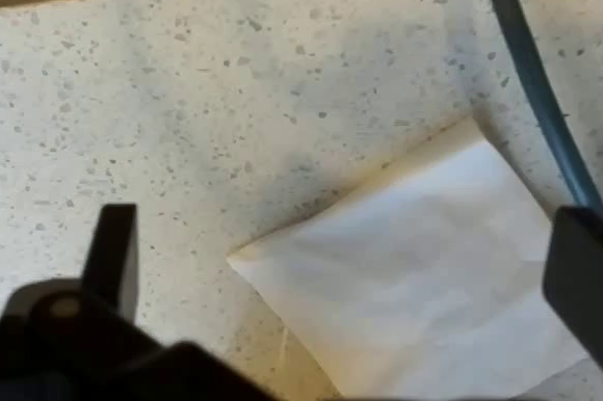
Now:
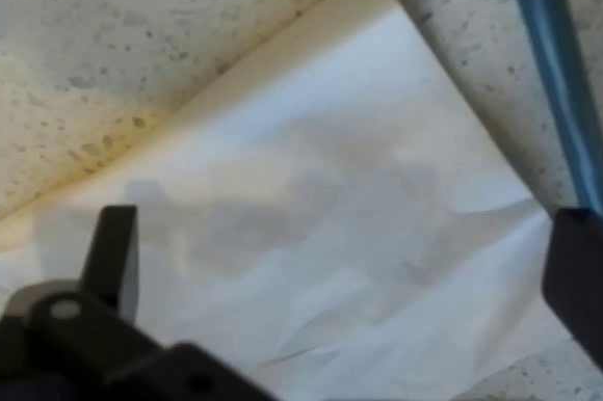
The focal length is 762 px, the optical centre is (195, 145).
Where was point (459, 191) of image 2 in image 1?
[527, 247]
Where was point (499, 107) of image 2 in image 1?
[553, 198]
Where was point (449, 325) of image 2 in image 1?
[524, 334]
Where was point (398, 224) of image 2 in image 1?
[489, 264]
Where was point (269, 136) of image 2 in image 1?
[410, 205]
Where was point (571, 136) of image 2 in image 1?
hidden
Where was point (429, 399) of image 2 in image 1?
[514, 385]
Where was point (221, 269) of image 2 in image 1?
[379, 282]
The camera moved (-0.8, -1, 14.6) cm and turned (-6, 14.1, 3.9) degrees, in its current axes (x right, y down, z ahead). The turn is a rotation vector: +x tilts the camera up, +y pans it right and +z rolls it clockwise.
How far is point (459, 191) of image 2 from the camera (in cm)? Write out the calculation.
Same point in image 1: (527, 247)
Lens distortion: small
With the camera's turn undone = (527, 247) rotated by (6, -14.1, -3.9) degrees = (323, 147)
Shift in x = 323 - 459 = -136 px
Pixels from centre = 323 - 195 = 128 px
Depth = (focal length · move right - pixels from centre · move ahead) / shift = (762 · (-0.8) - 128 · 14.6) / (-136) = (-609.6 - 1868.8) / (-136) = -2478.4 / (-136) = 18.2 cm
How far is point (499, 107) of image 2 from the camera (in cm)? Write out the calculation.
Same point in image 1: (553, 198)
Lens distortion: small
With the camera's turn undone = (553, 198) rotated by (6, -14.1, -3.9) degrees = (344, 100)
Shift in x = 344 - 499 = -155 px
Pixels from centre = 344 - 195 = 149 px
Depth = (focal length · move right - pixels from centre · move ahead) / shift = (762 · (-0.8) - 149 · 14.6) / (-155) = (-609.6 - 2175.4) / (-155) = -2785 / (-155) = 18.0 cm
